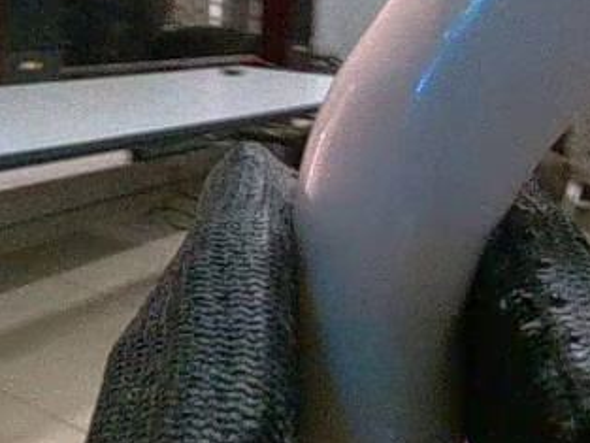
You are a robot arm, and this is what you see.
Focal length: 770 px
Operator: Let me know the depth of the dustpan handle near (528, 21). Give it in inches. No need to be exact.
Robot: Roughly 3 in from the viewpoint.
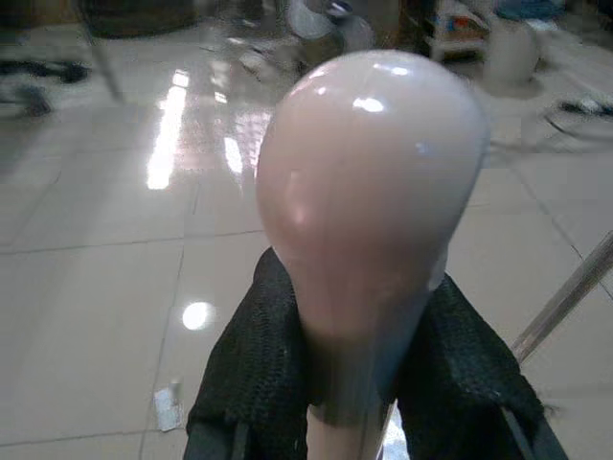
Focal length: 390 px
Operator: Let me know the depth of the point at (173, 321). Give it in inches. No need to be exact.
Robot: Roughly 35 in from the viewpoint.
